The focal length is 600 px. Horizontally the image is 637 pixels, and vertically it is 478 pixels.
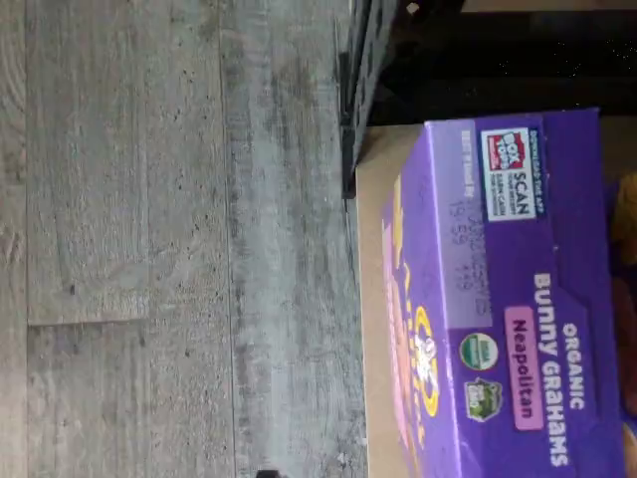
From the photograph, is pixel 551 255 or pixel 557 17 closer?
pixel 551 255

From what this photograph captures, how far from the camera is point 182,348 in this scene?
424 mm

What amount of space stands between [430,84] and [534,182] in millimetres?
167

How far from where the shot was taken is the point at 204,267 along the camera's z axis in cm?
43.0

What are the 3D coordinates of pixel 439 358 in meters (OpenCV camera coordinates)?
(0.032, 0.031, 0.169)

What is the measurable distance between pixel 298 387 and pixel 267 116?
0.651 feet

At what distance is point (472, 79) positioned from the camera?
315mm

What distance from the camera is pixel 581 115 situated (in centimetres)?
16.4

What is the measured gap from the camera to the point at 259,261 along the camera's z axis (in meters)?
0.43

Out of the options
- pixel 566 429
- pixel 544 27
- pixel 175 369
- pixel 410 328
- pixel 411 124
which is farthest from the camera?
pixel 175 369

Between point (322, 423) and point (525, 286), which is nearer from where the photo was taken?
point (525, 286)

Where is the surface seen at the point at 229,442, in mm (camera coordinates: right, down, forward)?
(-68, 134, 419)

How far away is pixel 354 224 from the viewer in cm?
43.8

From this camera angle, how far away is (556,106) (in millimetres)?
346

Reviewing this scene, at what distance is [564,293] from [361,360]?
280 mm

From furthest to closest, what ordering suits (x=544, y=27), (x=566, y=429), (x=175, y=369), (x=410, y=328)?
1. (x=175, y=369)
2. (x=544, y=27)
3. (x=410, y=328)
4. (x=566, y=429)

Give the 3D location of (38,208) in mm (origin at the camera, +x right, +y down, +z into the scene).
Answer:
(-206, -29, 432)

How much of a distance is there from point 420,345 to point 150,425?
0.28 metres

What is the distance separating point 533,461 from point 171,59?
0.39m

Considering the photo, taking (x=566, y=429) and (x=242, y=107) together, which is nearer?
(x=566, y=429)

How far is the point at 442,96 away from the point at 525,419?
0.21 meters

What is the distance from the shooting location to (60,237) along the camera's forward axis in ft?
1.41

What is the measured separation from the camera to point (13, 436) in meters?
0.41
